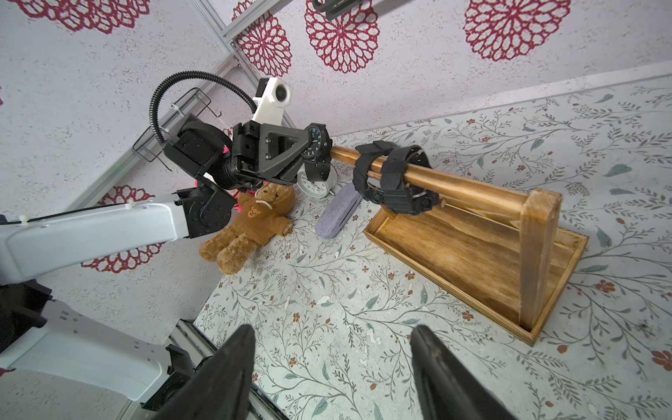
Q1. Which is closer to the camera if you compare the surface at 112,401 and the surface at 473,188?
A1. The surface at 473,188.

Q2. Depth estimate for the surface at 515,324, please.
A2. I'd estimate 29.3cm.

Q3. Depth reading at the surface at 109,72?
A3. The depth is 56.7cm.

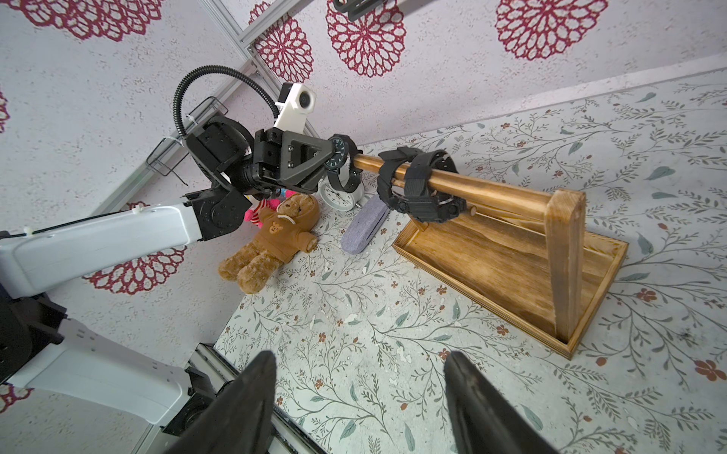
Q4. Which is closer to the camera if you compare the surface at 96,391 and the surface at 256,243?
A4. The surface at 96,391.

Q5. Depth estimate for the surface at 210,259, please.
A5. I'd estimate 73.1cm.

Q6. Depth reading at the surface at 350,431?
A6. The depth is 38.3cm.

